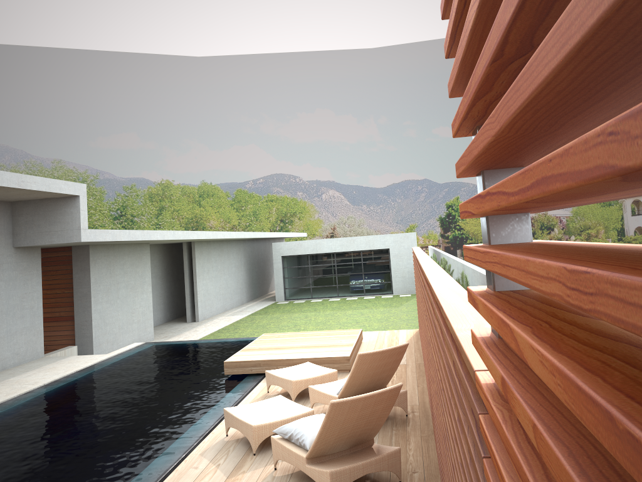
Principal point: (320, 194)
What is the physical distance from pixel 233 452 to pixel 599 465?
5.66m

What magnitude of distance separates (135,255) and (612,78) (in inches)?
661

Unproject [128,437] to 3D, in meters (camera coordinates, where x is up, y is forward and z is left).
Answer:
(-2.72, 6.21, 2.15)

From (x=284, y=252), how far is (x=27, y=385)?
57.2 feet

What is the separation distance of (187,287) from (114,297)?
5955mm

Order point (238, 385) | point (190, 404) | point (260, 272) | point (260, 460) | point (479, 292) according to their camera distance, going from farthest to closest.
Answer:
point (260, 272) > point (238, 385) > point (190, 404) > point (260, 460) > point (479, 292)

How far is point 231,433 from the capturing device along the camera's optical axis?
606 centimetres

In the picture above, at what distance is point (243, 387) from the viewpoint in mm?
8031

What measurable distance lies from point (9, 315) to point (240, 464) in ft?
25.7

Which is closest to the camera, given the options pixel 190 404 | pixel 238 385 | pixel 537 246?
pixel 537 246

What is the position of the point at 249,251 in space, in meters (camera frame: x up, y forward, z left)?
(-2.87, 27.97, 3.59)

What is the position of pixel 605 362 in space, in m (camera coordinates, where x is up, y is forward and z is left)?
(-0.14, 0.46, -0.23)

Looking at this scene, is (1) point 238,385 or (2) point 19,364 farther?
(2) point 19,364

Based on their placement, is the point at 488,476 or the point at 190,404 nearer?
the point at 488,476

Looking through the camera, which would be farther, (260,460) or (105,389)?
(105,389)

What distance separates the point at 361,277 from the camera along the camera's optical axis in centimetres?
2583

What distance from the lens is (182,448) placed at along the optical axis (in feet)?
18.8

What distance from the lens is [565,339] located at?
21.9 inches

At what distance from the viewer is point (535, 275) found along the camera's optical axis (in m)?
0.52

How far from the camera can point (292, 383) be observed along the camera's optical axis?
7026 millimetres

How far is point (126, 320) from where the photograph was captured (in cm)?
1532

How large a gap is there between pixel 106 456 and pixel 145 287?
448 inches

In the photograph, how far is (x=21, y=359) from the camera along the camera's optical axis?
1113cm
